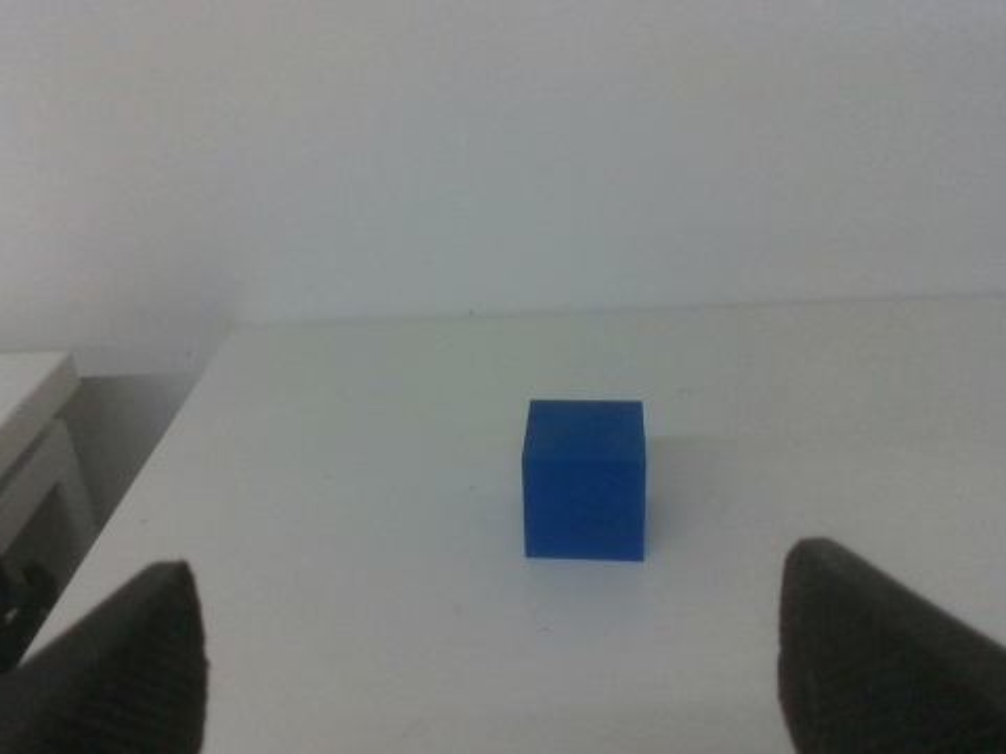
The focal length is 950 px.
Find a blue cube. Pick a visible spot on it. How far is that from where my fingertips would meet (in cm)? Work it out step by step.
Where the fingertips would meet: at (500, 624), depth ≈ 11.9 cm
Blue cube: at (585, 480), depth ≈ 39.0 cm
Forward = object depth - fingertip depth = 39.0 - 11.9 = 27.1 cm
Right of the fingertips ≈ 4.4 cm
Down from the fingertips ≈ 1.2 cm
Total distance = sqrt(forward^2 + right^2 + down^2) = sqrt(27.1^2 + 4.4^2 + 1.2^2) = 27.5 cm
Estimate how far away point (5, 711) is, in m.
0.083
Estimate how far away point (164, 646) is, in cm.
10.5
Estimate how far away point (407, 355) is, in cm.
61.8
